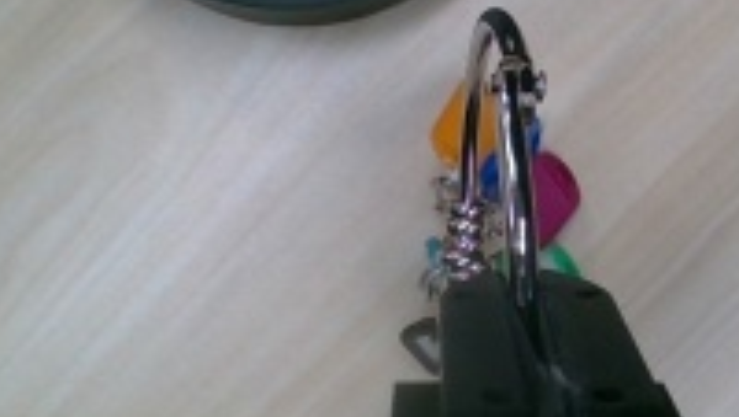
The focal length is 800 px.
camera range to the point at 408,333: 10.1 inches
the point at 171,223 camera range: 10.6 inches
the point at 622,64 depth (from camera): 10.1 inches
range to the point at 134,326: 10.7 inches
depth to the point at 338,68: 10.4 inches
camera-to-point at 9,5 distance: 10.7 inches
